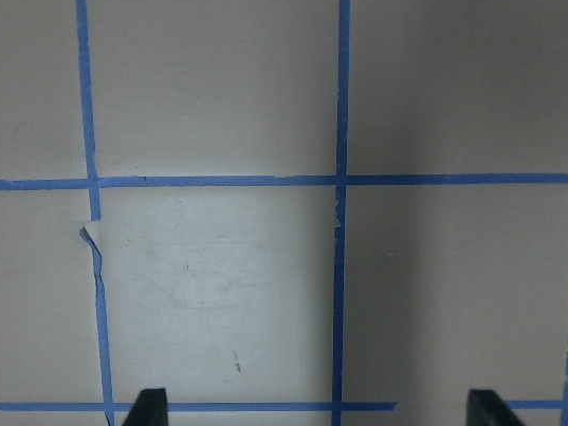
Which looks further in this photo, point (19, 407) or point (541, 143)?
point (19, 407)

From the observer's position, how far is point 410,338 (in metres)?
0.503

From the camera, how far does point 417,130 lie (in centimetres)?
47.1

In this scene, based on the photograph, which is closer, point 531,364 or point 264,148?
point 264,148

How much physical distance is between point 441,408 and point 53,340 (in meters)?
0.412

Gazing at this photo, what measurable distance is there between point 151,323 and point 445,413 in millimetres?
323

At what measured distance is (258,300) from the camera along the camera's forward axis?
49.6 centimetres

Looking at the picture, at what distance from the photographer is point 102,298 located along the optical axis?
495 mm

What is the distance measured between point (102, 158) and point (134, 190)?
0.144 feet

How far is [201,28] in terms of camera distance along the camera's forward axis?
17.90 inches

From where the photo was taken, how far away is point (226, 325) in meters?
0.500

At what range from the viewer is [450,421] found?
20.37 inches

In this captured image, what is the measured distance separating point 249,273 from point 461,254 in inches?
8.36

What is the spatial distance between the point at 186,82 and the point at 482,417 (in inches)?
15.79

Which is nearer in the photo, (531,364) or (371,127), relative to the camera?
(371,127)

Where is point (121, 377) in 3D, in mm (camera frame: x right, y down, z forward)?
(-171, 173, 508)

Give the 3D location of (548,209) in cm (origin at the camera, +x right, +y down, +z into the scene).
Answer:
(25.8, -0.3, 48.2)

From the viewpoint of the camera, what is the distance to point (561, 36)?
0.457 metres

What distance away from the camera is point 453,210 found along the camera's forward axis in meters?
0.483

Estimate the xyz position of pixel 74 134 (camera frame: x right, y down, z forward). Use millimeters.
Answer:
(-201, -75, 469)

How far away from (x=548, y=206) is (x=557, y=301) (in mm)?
99
